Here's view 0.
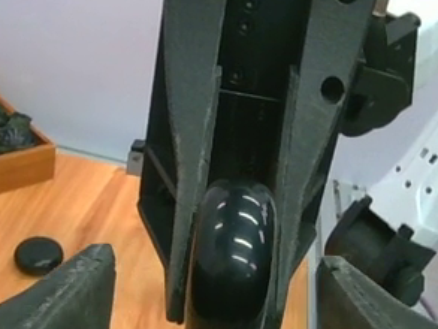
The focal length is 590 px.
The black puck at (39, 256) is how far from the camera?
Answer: Approximately 22.9 inches
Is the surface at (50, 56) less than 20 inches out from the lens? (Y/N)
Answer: N
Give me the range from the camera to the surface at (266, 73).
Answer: Approximately 8.4 inches
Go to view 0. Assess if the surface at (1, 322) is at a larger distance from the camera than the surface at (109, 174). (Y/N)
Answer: N
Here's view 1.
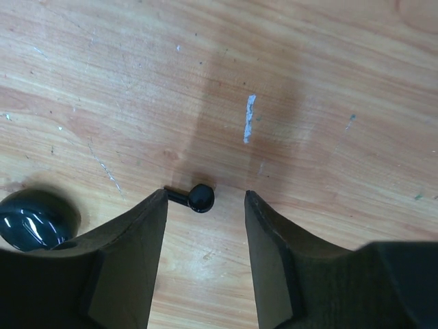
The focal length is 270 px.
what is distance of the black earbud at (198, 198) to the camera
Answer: Approximately 6.2 inches
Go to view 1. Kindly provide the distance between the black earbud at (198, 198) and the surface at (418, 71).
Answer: Approximately 4.9 inches
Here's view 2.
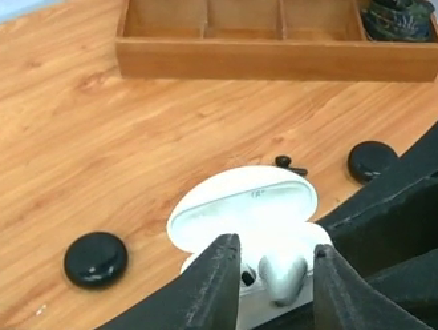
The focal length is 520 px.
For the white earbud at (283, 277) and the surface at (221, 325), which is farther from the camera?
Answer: The white earbud at (283, 277)
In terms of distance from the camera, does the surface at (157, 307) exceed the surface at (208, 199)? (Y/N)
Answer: N
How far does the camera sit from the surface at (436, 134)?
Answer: Approximately 6.5 inches
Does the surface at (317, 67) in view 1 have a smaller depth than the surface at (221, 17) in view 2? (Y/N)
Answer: Y
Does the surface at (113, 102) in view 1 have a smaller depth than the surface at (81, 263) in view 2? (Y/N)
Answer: Y
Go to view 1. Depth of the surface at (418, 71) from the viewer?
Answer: Approximately 4.7 inches
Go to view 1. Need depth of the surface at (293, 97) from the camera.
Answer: Approximately 5.1 inches
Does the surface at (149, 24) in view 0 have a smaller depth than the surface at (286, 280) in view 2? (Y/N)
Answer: N
